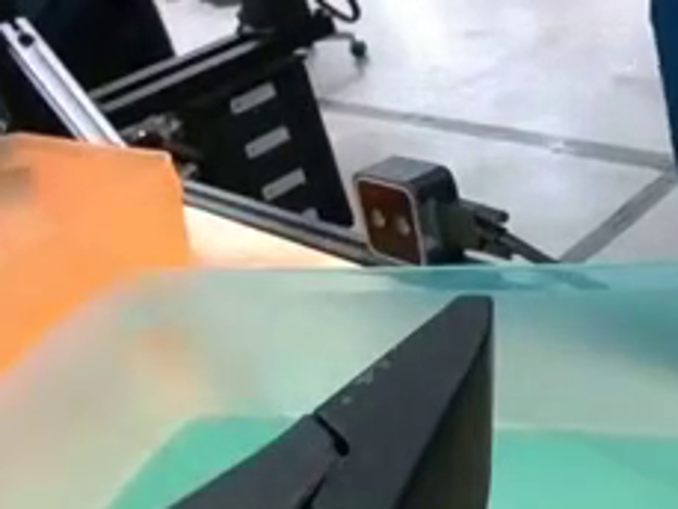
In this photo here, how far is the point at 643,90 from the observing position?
9.495ft

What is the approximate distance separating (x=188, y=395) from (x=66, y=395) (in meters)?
0.05

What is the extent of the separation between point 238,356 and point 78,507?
79mm

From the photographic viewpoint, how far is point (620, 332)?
0.33 metres

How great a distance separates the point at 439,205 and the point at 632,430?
15.4cm

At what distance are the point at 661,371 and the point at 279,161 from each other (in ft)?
2.10

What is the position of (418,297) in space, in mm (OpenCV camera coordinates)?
(31, 16, 362)

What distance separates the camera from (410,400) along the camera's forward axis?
7.9cm

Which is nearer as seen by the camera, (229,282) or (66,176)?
(229,282)

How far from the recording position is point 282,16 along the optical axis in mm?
923

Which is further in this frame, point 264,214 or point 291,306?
point 264,214

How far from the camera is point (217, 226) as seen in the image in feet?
1.98

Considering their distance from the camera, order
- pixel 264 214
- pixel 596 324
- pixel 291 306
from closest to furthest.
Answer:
1. pixel 596 324
2. pixel 291 306
3. pixel 264 214

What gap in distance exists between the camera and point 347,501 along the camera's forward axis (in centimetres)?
6.4

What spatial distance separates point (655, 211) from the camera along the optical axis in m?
2.24

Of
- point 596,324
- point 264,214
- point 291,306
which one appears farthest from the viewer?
point 264,214

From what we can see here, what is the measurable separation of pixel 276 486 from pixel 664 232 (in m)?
2.21

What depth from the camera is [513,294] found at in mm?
352

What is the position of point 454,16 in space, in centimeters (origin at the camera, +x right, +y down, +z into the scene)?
(51.4, -106.4, 422.4)

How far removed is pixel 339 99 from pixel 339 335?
3.32 meters

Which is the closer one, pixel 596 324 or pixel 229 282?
pixel 596 324

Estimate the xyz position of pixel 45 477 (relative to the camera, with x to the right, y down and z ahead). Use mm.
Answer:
(-103, 81, 386)

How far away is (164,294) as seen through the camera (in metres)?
0.41
